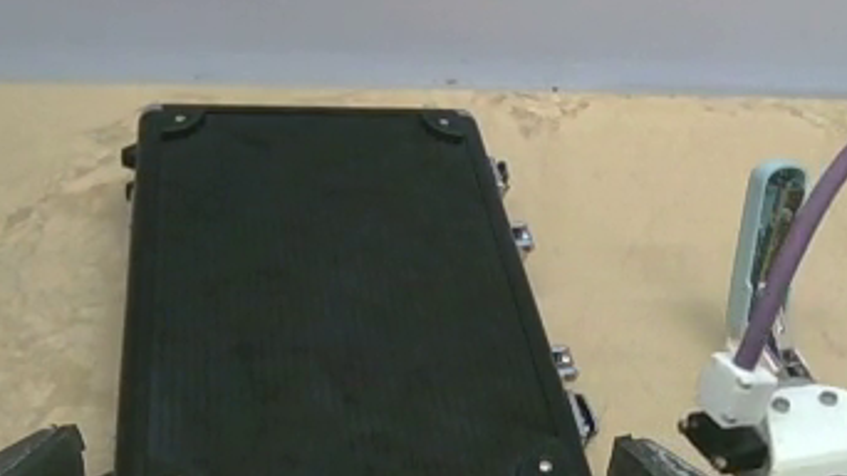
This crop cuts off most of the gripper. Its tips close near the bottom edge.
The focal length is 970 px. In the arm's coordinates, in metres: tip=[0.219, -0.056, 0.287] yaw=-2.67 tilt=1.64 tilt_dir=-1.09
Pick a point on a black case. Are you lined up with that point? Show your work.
Black case: at (347, 412)
Spot straight below the gripper: below the picture
Error right in the picture: about 0.009 m
Error up in the picture: about 0.182 m
Picture right, in the arm's axes = (cos(yaw), sin(yaw)) = (cos(-2.67), sin(-2.67)) = (-0.891, -0.454)
Picture up, in the arm's axes = (-sin(yaw), cos(yaw)) = (0.454, -0.891)
Move = error right * picture right + error up * picture up = 0.009 * (-0.891, -0.454) + 0.182 * (0.454, -0.891) = (0.075, -0.166) m
Goal = tip + move = (0.219, -0.056) + (0.075, -0.166) = (0.294, -0.222) m
Length of the move = sqrt(0.075^2 + (-0.166)^2) = 0.182 m
Lined up (within 0.02 m)? 0.182 >= 0.02, so no
